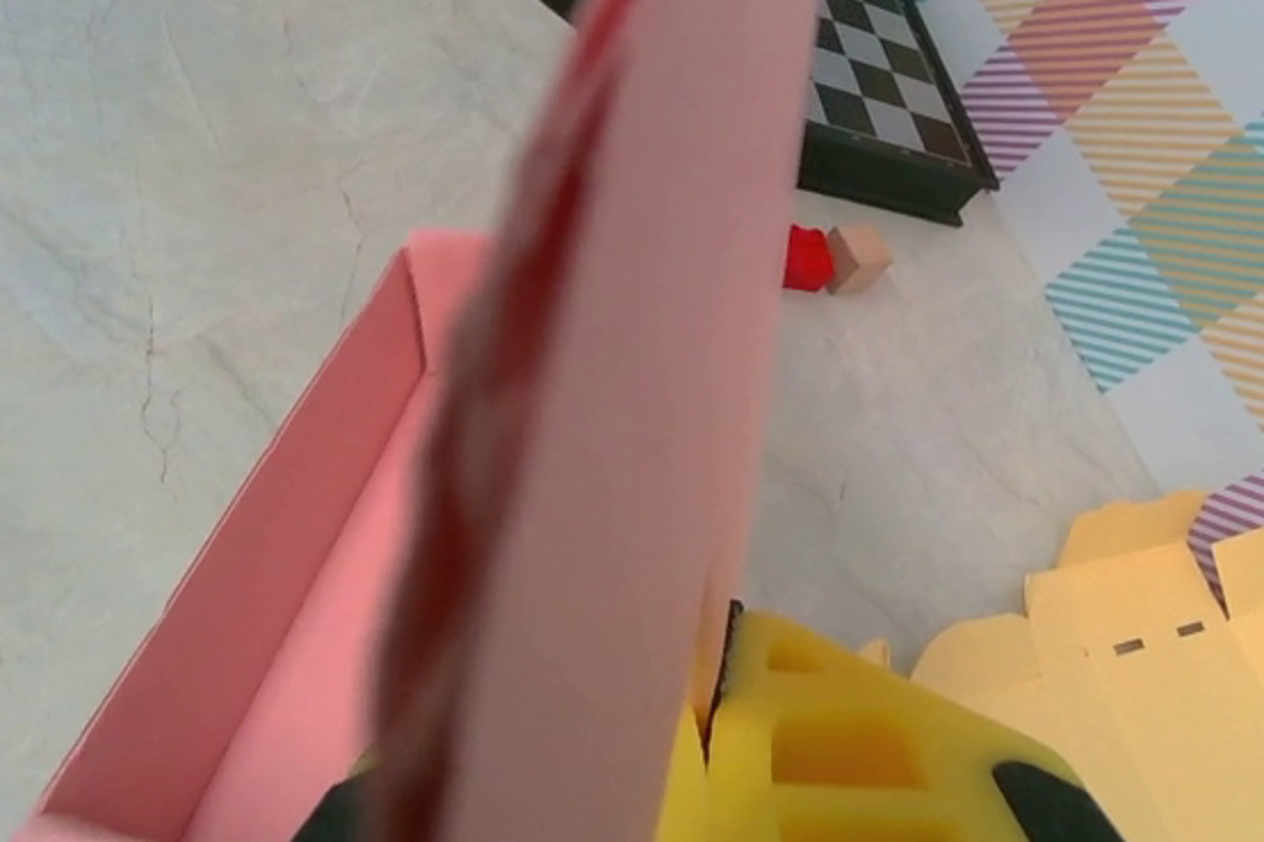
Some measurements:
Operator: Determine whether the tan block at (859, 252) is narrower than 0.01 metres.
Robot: no
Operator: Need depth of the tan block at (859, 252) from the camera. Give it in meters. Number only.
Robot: 0.515
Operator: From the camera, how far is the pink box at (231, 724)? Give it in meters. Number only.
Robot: 0.181
